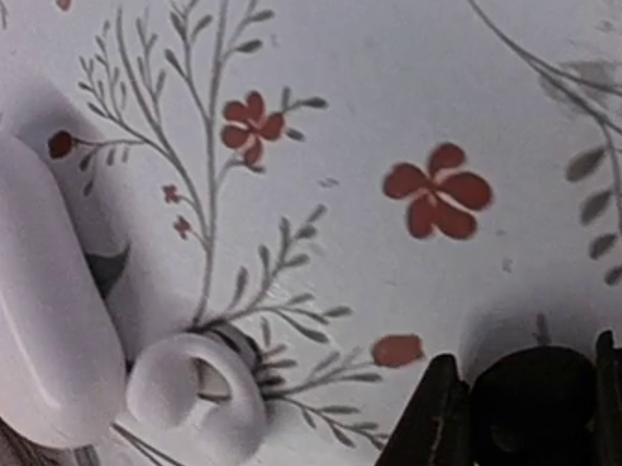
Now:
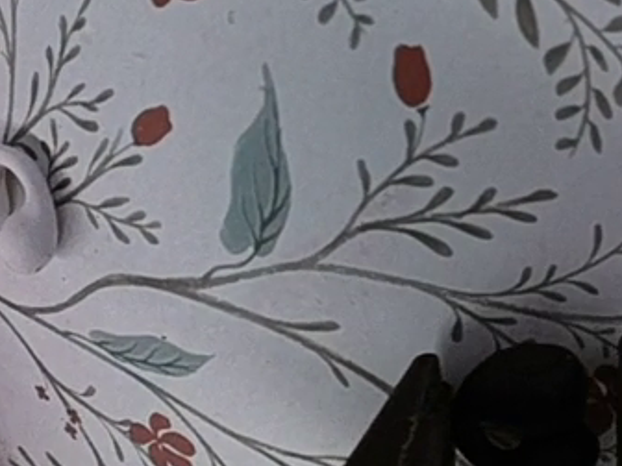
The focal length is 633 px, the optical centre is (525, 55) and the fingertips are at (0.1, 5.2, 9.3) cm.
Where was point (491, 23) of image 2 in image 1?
out of view
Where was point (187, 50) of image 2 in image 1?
[450, 288]
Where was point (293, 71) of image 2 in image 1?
[571, 324]
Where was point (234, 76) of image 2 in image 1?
[503, 320]
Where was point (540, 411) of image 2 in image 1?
out of view
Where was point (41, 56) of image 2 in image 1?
[252, 252]
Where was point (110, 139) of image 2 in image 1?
[342, 354]
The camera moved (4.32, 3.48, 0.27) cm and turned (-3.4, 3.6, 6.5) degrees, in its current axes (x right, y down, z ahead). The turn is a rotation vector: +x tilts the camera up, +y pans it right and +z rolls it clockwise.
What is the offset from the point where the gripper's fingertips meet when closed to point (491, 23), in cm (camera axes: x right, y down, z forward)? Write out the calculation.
Same point in image 1: out of view, so can't triangulate
Estimated depth ~ 9.6 cm
Right of the camera = (x - centre x) * depth / focal length = (491 - 525) * 9.6 / 633 = -0.5 cm
Down from the camera = (y - centre y) * depth / focal length = (23 - 55) * 9.6 / 633 = -0.5 cm
Offset = (right, down, depth) - fingertips = (-0.5, -0.5, 9.6) - (0.1, 5.2, 9.3) = (-0.6, -5.7, 0.3) cm
If I closed now, would that point be between the fingertips? no
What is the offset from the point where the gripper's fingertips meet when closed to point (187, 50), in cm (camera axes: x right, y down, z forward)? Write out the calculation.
Same point in image 1: (450, 288)
Lens distortion: too large to triangulate
Estimated depth ~ 9.7 cm
Right of the camera ~ -5.8 cm
Down from the camera ~ -0.1 cm
Offset = (right, down, depth) - fingertips = (-5.8, -0.1, 9.7) - (0.1, 5.2, 9.3) = (-5.9, -5.3, 0.4) cm
If I closed now, would that point be between the fingertips? no
